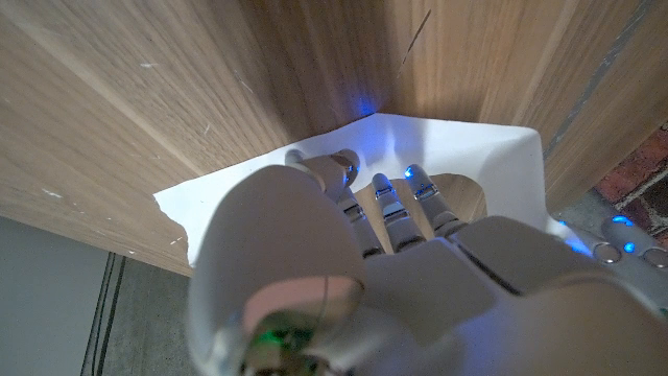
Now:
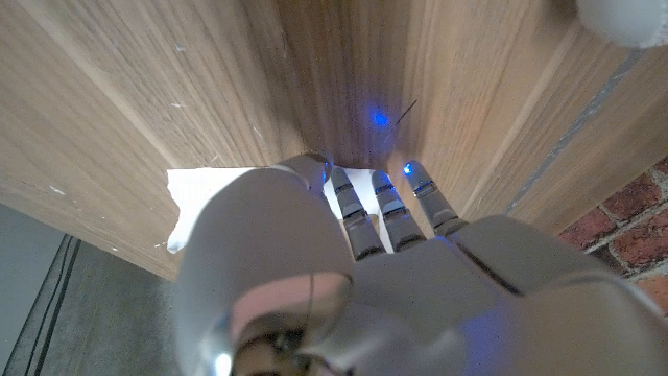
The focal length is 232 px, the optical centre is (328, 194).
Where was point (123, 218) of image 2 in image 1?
[131, 217]
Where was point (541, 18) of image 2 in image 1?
out of view
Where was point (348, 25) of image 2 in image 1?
out of view
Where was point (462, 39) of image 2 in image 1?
out of view
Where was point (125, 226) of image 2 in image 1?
[135, 225]
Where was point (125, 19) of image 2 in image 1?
out of view
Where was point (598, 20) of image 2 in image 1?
out of view
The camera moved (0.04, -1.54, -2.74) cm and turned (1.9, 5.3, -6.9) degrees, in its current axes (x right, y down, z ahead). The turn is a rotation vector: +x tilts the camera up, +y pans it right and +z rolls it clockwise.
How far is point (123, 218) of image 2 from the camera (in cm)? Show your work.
Same point in image 1: (131, 217)
Lens distortion: small
Corrected for the turn = (131, 217) rotated by (-1.9, -5.3, 6.9) degrees = (88, 200)
Parallax in x = 88 - 123 = -35 px
Pixels from centre = 88 - 328 = -240 px
Depth = (focal length · move right - pixels from centre · move ahead) / parallax = (232 · 0.04 - (-240) · (-2.74)) / (-35) = (9.28 - 657.6) / (-35) = -648.32 / (-35) = 18.5 cm
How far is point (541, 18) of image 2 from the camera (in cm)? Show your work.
Same point in image 1: out of view, so can't triangulate
Depth by eye ≈ 14.7 cm
